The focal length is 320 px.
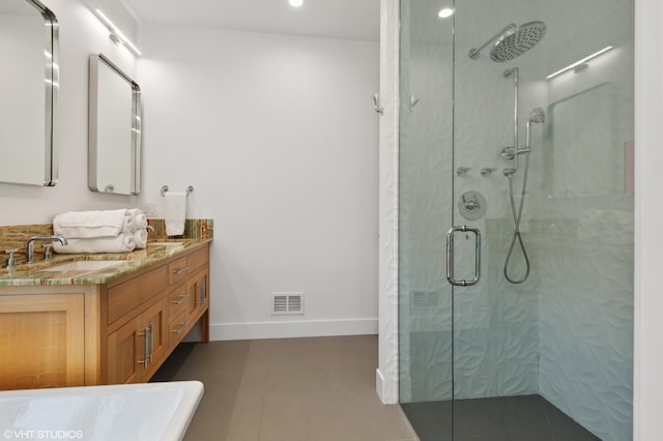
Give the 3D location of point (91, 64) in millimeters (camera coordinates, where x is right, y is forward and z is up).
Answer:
(-1546, 2094, 1005)

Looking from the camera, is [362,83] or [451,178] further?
[362,83]

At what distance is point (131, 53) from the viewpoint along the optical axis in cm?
260

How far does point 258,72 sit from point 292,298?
6.53 ft

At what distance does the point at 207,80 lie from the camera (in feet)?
9.05

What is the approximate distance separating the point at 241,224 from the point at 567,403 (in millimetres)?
2407

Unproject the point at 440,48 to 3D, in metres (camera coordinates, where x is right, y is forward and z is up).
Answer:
(0.51, 1.52, 0.81)

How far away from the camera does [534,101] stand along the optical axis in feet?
3.46

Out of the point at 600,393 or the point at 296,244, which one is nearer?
the point at 600,393

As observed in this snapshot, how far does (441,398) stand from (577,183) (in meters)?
1.06

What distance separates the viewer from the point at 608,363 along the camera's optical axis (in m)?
0.83

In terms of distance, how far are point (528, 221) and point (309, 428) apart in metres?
1.42

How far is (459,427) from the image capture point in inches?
51.5

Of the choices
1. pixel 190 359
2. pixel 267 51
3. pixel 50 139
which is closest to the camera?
pixel 50 139

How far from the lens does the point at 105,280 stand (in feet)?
3.50

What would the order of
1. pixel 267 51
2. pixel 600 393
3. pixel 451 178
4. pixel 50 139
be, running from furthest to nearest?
pixel 267 51
pixel 50 139
pixel 451 178
pixel 600 393

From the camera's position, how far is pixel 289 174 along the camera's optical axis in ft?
9.37

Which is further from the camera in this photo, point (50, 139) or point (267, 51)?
point (267, 51)

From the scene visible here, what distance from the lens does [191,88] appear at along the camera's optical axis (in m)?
2.74

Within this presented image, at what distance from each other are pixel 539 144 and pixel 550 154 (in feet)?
0.18

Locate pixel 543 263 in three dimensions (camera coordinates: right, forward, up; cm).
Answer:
(70, 108, -14)

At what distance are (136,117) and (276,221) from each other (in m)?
1.37

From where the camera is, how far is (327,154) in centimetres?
290
